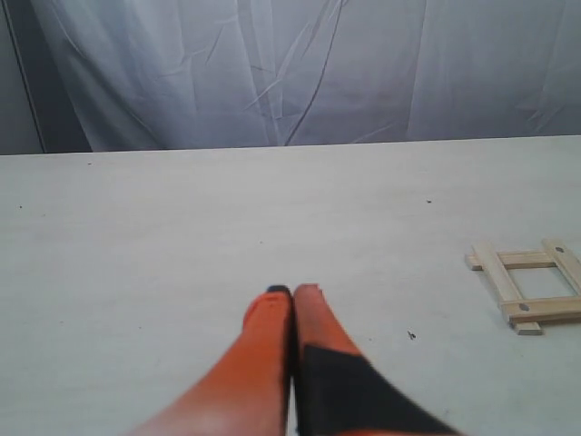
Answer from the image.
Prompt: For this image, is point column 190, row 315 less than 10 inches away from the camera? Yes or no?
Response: No.

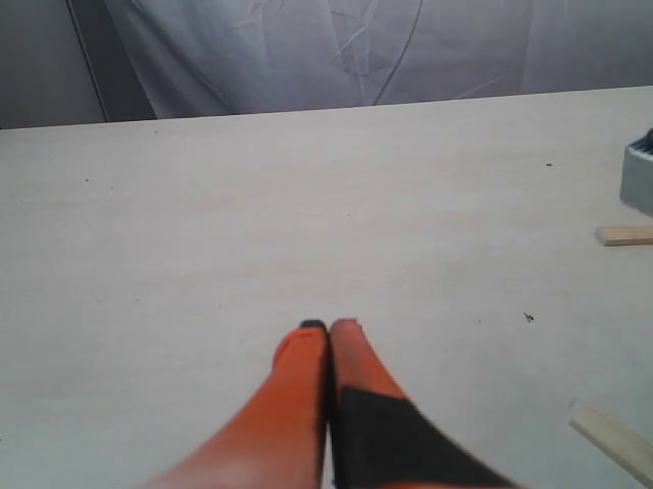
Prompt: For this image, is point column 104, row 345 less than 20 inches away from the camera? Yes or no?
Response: Yes.

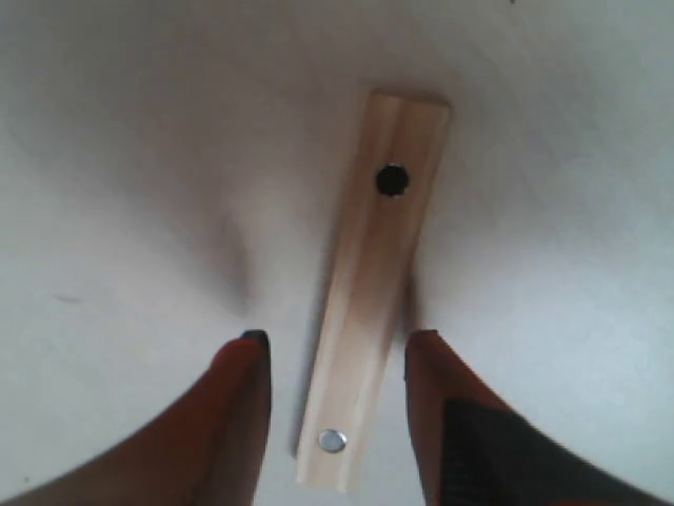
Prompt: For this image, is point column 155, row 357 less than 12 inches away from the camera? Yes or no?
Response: Yes.

